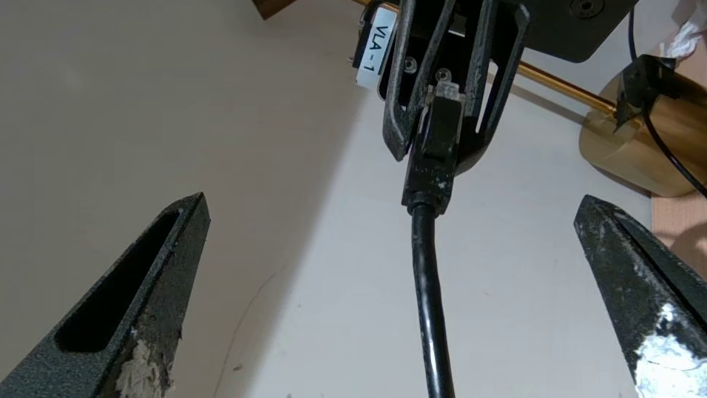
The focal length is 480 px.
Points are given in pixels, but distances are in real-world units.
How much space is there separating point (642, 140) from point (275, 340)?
408 mm

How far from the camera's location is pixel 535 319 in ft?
1.489

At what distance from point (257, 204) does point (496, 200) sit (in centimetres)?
24.5

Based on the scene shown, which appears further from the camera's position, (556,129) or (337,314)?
(556,129)

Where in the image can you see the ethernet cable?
[428, 312]

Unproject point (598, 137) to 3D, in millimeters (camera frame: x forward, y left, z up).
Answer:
(538, -269, 67)

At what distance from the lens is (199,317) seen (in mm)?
369

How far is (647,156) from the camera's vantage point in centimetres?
50.1

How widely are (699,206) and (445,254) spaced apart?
11.01 inches

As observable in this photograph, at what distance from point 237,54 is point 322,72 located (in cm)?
8.5

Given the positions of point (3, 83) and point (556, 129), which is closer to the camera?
point (3, 83)

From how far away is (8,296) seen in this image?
1.109 ft

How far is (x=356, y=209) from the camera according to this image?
45.0 cm

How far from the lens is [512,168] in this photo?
1.737 ft

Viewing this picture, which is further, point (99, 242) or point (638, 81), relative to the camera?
point (638, 81)

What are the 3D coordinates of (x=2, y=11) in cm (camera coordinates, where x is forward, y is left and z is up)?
(43.5, 31.0, 16.5)

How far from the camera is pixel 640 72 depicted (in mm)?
494

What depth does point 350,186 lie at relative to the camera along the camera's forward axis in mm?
460
